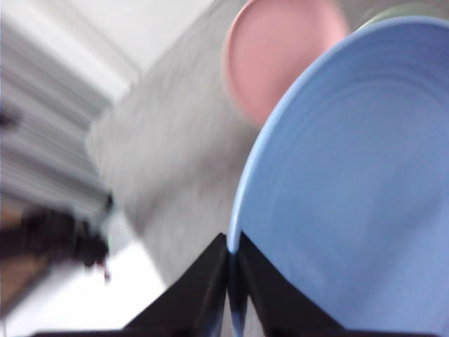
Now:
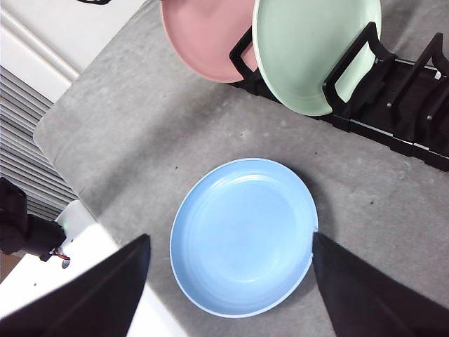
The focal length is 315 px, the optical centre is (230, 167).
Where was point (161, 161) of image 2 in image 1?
[204, 195]
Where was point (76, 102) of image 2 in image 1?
[128, 110]
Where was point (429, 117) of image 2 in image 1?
out of view
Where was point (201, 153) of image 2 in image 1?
hidden
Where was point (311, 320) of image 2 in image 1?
out of view
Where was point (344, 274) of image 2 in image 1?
on the gripper
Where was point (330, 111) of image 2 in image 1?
hidden
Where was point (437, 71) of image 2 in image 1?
out of view
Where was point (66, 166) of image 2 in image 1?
[114, 178]
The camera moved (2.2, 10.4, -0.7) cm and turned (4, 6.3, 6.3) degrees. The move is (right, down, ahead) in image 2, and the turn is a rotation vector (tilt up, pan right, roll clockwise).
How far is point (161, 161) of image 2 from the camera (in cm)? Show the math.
Match in image 1: (204, 195)
Lens distortion: small
With the camera's turn undone = (204, 195) rotated by (-4, -6.3, -6.3) degrees = (173, 223)
Disparity in y = 223 - 161 = 62 px
Pixels from centre = 223 - 167 = 56 px
Depth = (focal length * move down - pixels from centre * move ahead) / disparity = (315 * 10.4 - 56 * (-0.7)) / 62 = (3276 - (-39.2)) / 62 = 3315.2 / 62 = 53.5 cm
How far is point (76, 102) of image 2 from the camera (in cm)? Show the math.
Match in image 1: (128, 110)
Lens distortion: small
With the camera's turn undone = (128, 110) rotated by (-4, -6.3, -6.3) degrees = (85, 144)
Disparity in y = 144 - 102 = 42 px
Pixels from centre = 144 - 167 = -23 px
Depth = (focal length * move down - pixels from centre * move ahead) / disparity = (315 * 10.4 - (-23) * (-0.7)) / 42 = (3276 - 16.1) / 42 = 3259.9 / 42 = 77.6 cm
